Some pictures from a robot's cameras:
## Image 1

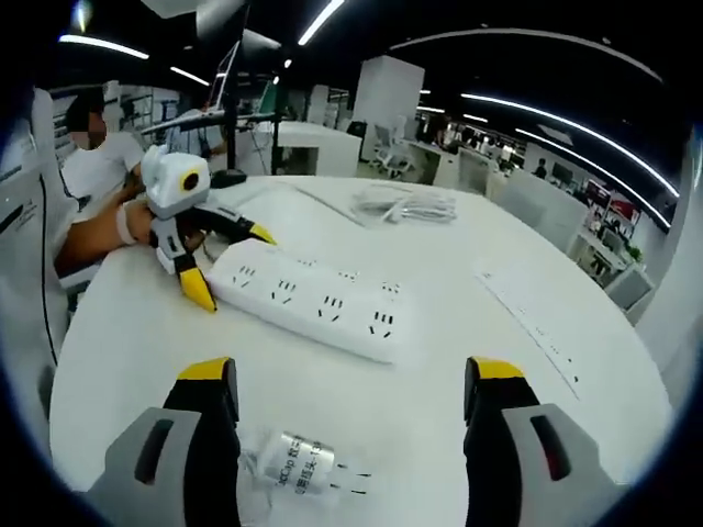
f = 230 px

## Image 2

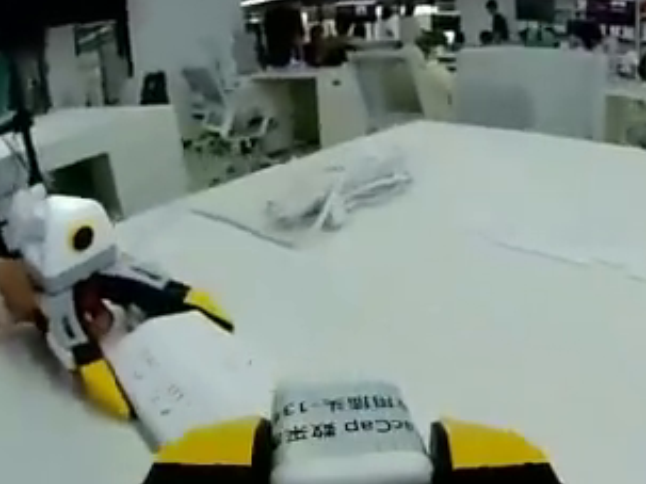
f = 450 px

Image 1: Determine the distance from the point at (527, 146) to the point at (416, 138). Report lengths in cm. 252
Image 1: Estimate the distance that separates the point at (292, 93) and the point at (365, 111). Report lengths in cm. 176
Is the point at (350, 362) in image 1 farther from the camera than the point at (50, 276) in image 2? Nope.
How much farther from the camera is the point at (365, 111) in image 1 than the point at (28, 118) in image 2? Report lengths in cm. 246
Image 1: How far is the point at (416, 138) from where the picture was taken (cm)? 386
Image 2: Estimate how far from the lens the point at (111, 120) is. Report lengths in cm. 201
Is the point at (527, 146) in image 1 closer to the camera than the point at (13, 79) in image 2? Nope.
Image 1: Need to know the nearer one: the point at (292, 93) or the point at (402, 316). point at (402, 316)
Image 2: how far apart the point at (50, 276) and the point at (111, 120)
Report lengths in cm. 200
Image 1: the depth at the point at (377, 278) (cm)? 30
